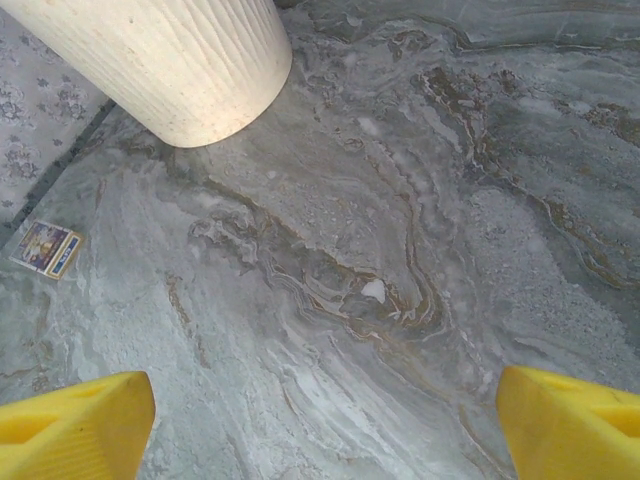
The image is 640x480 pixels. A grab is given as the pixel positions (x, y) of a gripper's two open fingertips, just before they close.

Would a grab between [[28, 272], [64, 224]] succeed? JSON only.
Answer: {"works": true}

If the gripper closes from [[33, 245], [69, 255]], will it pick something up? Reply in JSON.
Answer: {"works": false, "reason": "too_narrow"}

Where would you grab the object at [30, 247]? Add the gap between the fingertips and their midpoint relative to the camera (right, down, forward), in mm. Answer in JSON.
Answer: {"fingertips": [[32, 278], [68, 222]], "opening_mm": 81, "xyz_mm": [-350, 12, 500]}

